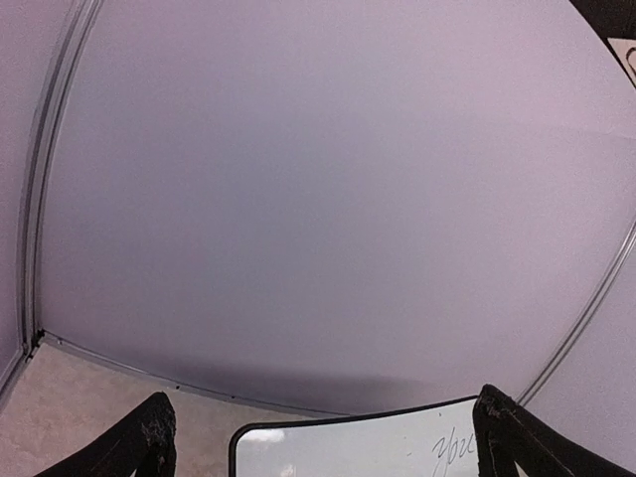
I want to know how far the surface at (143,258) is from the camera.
47.2 centimetres.
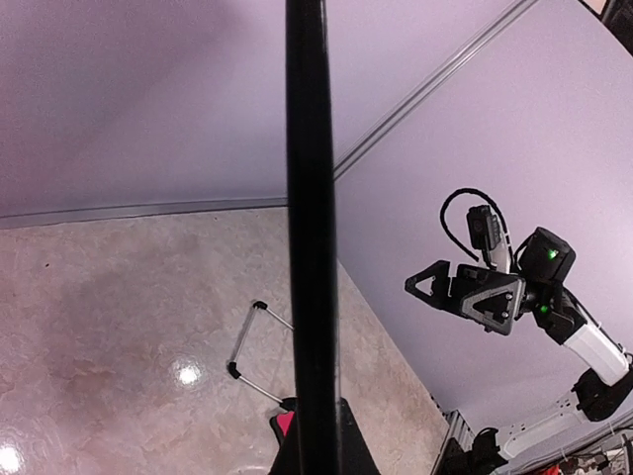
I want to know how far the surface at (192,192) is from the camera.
62.1 centimetres.
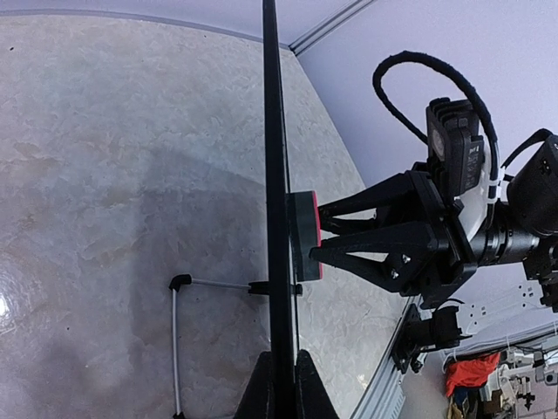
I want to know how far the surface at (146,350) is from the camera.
24.6 centimetres.
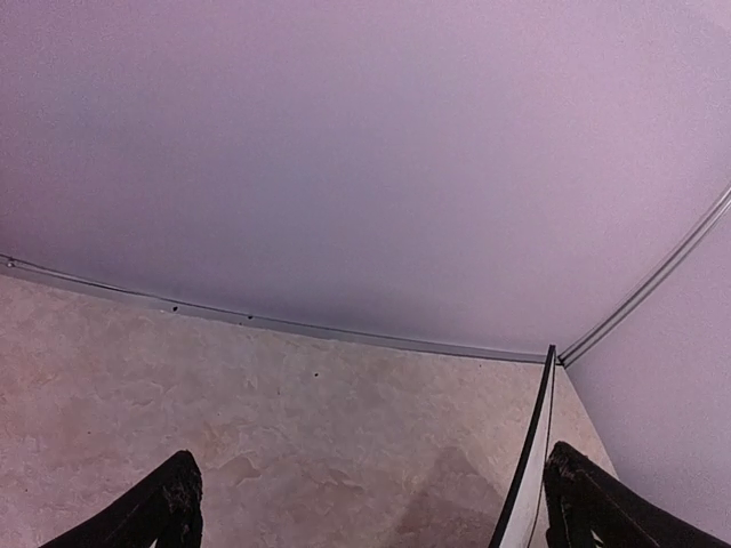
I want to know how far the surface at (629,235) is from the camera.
63.7 centimetres.
